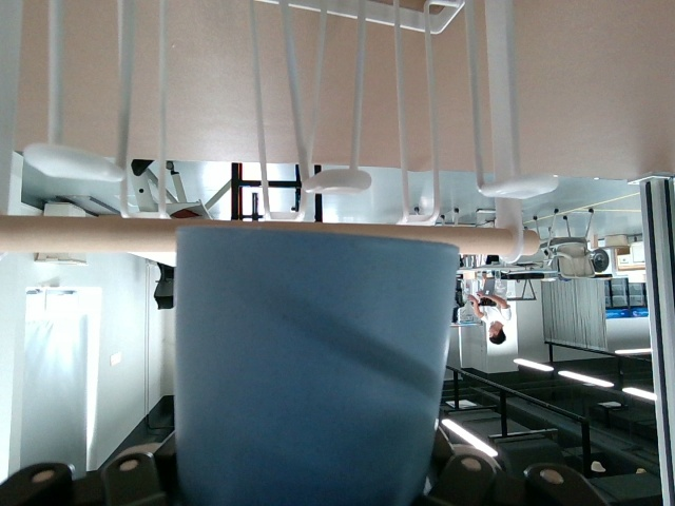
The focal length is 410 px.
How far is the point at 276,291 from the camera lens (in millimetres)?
88

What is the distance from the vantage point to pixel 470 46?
269 millimetres

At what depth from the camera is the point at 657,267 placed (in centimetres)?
70.3

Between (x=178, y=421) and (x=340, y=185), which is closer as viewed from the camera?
(x=178, y=421)

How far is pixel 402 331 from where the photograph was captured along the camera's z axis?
9.5 centimetres

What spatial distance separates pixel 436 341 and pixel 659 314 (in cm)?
79.9

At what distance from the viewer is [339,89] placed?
1.260 feet

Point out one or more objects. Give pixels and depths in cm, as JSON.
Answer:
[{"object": "cup", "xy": [311, 364], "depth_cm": 8.9}]

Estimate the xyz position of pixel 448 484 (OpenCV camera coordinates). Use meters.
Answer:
(0.026, 0.054, 0.096)

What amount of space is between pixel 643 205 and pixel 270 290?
2.792ft

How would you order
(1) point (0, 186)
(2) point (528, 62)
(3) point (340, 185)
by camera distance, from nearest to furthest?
(3) point (340, 185)
(1) point (0, 186)
(2) point (528, 62)

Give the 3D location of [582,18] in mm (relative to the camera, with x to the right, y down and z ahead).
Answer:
(173, -171, 289)

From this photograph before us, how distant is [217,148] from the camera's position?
1.754 ft

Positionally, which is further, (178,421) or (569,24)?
(569,24)

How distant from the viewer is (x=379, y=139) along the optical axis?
518 millimetres

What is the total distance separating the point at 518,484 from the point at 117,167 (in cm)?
14.2

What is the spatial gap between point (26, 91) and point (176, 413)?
41.3cm

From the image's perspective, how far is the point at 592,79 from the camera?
377 mm
